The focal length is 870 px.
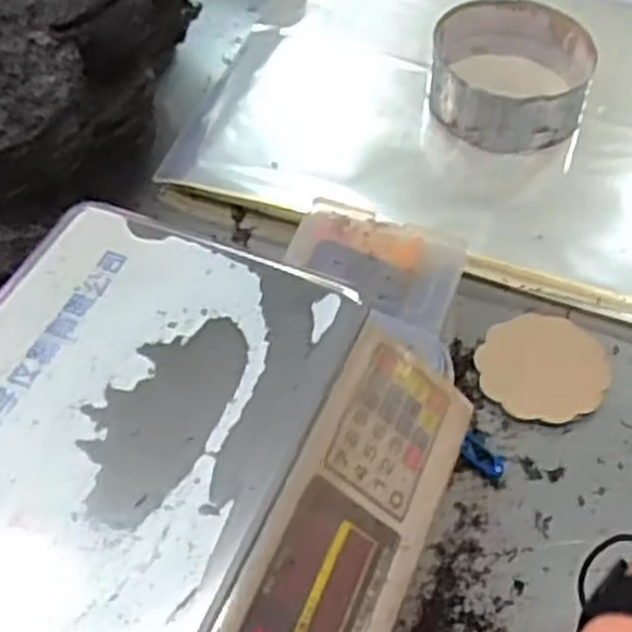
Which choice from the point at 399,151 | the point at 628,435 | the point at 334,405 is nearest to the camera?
the point at 334,405

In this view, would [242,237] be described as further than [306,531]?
Yes

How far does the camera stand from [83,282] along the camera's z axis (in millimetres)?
621

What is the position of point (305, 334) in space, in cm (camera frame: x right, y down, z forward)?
(-0.6, 1.3, 59.2)

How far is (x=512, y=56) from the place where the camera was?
3.927 feet

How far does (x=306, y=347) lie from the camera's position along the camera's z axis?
0.588 m

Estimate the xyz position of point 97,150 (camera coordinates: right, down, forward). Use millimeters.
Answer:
(-240, -183, 1008)

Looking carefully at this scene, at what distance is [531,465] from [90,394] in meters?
0.459

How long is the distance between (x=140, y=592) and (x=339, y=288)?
248mm

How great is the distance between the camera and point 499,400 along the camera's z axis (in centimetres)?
89.0

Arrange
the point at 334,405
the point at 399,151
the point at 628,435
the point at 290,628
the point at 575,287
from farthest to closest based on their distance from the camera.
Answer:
the point at 399,151 → the point at 575,287 → the point at 628,435 → the point at 334,405 → the point at 290,628

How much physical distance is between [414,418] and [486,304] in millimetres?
367

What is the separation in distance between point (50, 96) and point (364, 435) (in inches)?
20.84

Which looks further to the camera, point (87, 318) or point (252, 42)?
point (252, 42)

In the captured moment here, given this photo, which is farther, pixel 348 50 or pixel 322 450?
pixel 348 50

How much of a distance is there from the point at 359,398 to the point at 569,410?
360mm

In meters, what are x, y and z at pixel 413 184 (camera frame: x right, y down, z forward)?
(0.122, -0.163, 1.073)

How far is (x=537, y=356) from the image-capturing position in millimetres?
927

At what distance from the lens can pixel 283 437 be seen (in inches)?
21.69

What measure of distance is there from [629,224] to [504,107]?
0.680 ft

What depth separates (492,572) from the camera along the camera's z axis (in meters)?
0.777

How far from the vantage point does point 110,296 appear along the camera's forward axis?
0.611 metres

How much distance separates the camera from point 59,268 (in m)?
0.627
